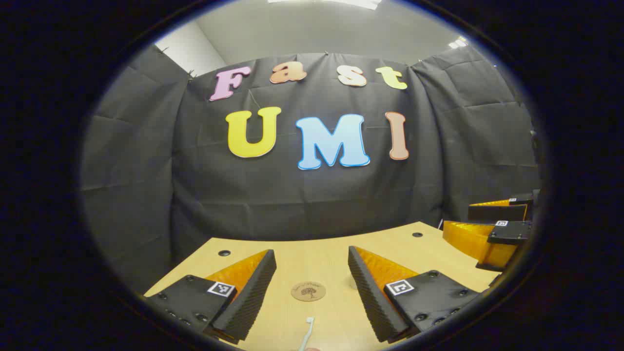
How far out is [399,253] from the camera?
47.3cm

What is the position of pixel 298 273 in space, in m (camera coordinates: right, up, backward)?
(-0.045, -0.356, -0.430)

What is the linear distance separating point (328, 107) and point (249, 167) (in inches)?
24.55

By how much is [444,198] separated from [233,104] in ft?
5.37

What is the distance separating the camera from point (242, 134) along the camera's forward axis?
84.5cm

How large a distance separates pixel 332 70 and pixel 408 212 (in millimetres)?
1222

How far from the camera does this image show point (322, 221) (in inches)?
33.05

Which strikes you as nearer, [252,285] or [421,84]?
[252,285]

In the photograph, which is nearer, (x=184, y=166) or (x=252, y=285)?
(x=252, y=285)

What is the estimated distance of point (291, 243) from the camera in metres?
0.65

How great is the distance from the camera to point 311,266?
0.47 metres

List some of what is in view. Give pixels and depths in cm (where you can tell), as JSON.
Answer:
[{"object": "wooden desktop", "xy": [312, 253], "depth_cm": 56.7}, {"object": "round brown coaster", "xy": [308, 291], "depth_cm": 33.7}, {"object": "white toothbrush", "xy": [308, 335]}]

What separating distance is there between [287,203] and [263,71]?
108.4cm

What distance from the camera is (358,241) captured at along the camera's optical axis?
0.64 metres

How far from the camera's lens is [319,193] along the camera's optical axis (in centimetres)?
84.2

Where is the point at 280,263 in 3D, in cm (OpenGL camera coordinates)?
(-11.9, -35.2, -49.5)

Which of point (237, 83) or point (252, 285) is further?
point (237, 83)

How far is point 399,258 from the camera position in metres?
0.44
